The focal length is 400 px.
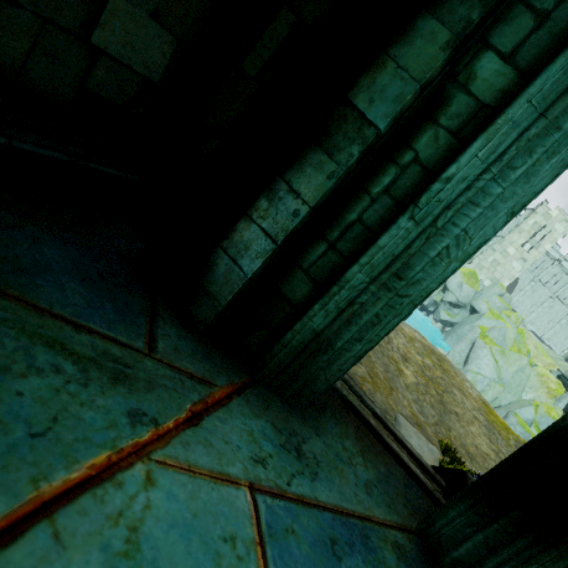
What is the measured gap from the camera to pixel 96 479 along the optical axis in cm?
177

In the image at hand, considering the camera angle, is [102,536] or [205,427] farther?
[205,427]

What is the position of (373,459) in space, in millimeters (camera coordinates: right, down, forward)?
(820, 1572, 3460)

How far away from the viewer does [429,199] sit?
2561 millimetres

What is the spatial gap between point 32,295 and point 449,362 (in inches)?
610

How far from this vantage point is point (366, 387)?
23.4 feet

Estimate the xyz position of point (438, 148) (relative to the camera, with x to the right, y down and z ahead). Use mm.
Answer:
(1032, -898, 2550)

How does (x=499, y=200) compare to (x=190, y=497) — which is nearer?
(x=190, y=497)

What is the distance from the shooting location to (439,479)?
3941mm

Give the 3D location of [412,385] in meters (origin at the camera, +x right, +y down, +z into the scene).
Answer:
(3.27, 2.54, 9.65)

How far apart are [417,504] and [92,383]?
2884 mm

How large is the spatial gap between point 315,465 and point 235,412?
728 millimetres

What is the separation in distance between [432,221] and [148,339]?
6.70 feet

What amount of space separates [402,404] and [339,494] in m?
5.57

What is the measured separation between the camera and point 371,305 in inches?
115

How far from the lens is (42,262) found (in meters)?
2.58

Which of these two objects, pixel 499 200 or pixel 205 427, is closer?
pixel 205 427

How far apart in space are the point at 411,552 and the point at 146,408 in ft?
7.22

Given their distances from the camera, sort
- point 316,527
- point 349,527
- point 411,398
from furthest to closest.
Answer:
1. point 411,398
2. point 349,527
3. point 316,527

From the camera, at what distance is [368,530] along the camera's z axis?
8.82 ft

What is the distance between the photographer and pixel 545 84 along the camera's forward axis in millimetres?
2288

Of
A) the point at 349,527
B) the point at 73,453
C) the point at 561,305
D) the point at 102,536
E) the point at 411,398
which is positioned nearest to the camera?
the point at 102,536

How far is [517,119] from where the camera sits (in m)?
2.36
